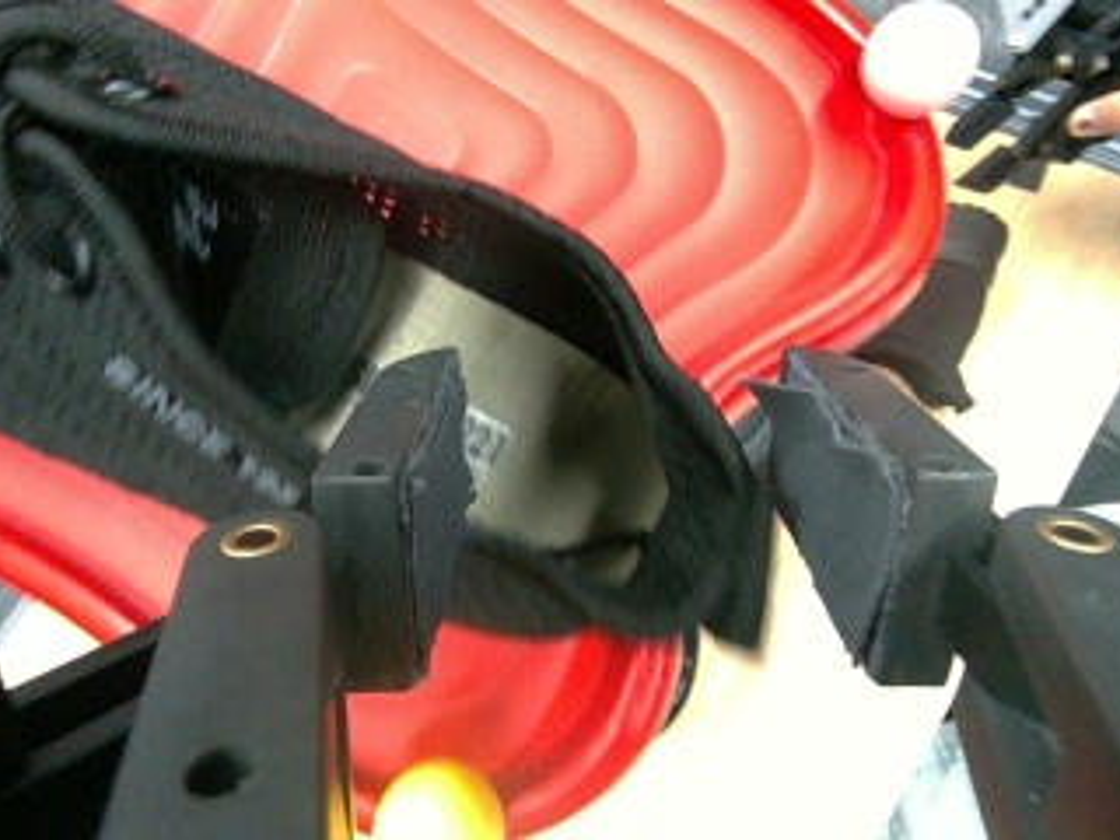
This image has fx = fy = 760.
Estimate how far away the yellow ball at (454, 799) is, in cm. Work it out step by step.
Real size ≈ 2.7 cm
Edges: (383, 799), (498, 799)
Apparent size = 498 − 383 = 115 px
Distance = focal length × real size / apparent size = 760 × 2.7 / 115 = 17.8 cm
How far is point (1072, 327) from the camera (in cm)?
51.7
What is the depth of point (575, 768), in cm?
20.2
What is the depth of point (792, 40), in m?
0.246
